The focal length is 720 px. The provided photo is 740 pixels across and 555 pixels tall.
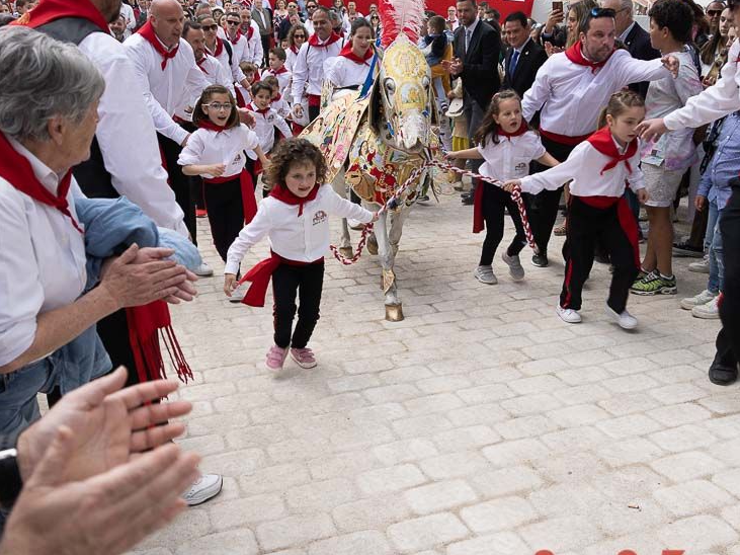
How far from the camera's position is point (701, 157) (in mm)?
6473

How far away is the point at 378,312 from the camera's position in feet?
17.9

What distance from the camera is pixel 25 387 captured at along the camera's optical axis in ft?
7.26

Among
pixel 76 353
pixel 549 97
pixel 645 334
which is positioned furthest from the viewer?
pixel 549 97

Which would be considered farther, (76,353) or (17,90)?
(76,353)

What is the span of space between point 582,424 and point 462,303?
1932 millimetres

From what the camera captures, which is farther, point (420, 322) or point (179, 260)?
point (420, 322)

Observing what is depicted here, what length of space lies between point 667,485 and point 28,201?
283cm

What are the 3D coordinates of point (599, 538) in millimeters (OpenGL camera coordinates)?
(935, -1055, -2924)

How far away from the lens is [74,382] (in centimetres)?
246

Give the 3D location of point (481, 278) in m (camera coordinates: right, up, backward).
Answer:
(0.94, 0.00, -6.00)

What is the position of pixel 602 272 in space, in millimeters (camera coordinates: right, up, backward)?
(2044, 41, -6218)

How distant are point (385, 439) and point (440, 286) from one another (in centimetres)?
241

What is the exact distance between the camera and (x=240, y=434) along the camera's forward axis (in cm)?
382

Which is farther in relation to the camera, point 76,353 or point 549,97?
point 549,97

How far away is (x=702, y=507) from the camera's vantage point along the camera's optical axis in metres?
3.08

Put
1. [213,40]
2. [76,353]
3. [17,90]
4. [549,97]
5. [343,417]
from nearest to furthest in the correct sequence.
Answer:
[17,90]
[76,353]
[343,417]
[549,97]
[213,40]

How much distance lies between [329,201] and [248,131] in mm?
1625

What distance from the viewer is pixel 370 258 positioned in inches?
266

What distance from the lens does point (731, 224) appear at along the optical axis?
12.0 ft

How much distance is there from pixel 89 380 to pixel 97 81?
1.05m

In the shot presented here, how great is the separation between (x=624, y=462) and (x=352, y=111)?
132 inches

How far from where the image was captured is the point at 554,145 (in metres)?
6.08
